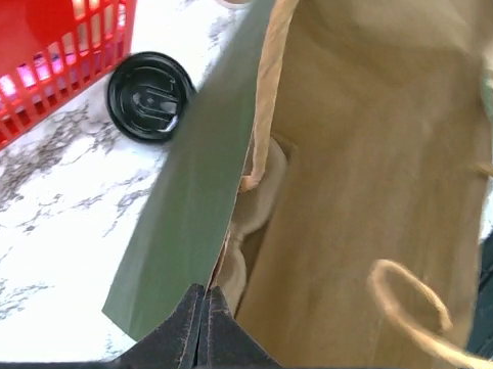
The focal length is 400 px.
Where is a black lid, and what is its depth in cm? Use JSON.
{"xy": [150, 89], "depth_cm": 42.4}
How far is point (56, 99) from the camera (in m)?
0.398
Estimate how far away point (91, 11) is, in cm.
32.4
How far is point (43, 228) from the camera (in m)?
0.401
